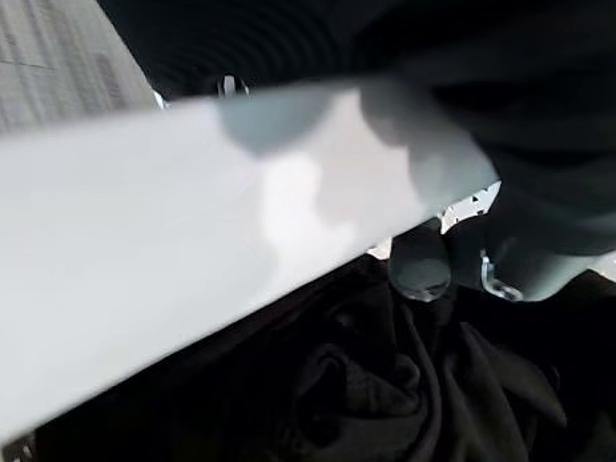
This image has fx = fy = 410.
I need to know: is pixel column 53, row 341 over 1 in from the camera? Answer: yes
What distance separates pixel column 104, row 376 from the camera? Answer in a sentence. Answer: The distance from the camera to pixel column 104, row 376 is 2.7 in.
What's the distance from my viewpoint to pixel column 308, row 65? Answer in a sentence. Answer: Seen from the camera, pixel column 308, row 65 lies at a depth of 3.1 in.
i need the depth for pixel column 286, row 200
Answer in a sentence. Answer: The distance between the lens and pixel column 286, row 200 is 2.9 in.
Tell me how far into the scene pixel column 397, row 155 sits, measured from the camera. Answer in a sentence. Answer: The estimated depth of pixel column 397, row 155 from the camera is 3.3 in.
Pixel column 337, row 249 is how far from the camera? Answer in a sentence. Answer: The distance between the lens and pixel column 337, row 249 is 3.4 in.
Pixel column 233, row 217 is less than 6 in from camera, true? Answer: yes
